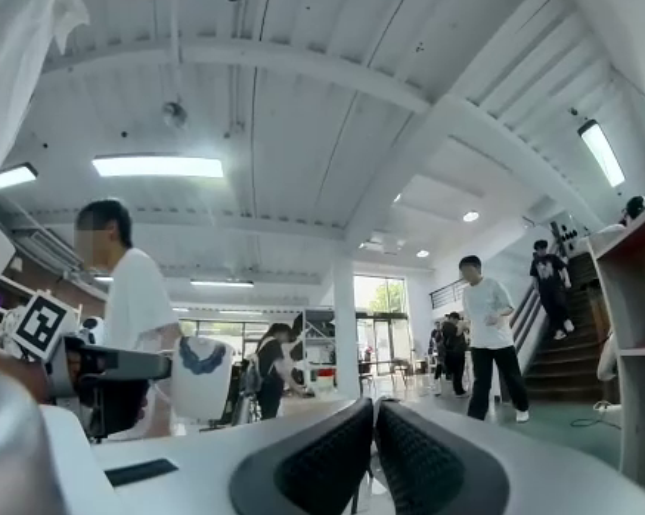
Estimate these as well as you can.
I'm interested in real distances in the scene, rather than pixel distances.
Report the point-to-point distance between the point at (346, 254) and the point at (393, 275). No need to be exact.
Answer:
2.4 metres.
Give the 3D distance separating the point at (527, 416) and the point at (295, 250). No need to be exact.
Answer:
3.8 metres.
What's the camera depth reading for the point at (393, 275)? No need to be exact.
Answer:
5.3 metres.
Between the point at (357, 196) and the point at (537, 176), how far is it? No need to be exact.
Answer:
2.0 metres.
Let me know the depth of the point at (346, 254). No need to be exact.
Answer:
3.4 metres.
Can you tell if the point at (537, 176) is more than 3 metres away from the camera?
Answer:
Nope.
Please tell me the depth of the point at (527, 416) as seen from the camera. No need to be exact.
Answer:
1.3 metres.
